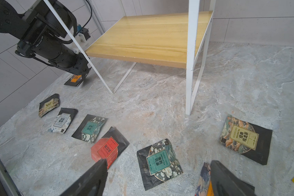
Along the direction of approach, how far does the oolong tea bag at 245,138 lie ahead of the tips? Give it in cm.

~13.4 cm

Is the oolong tea bag at 245,138 leftward or rightward of the gripper?

right

